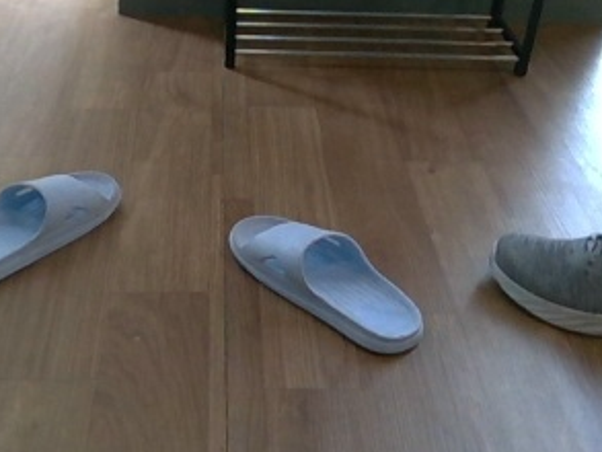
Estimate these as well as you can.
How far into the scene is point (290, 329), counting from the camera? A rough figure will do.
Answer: Approximately 0.84 m.
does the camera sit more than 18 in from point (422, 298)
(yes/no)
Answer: Yes.
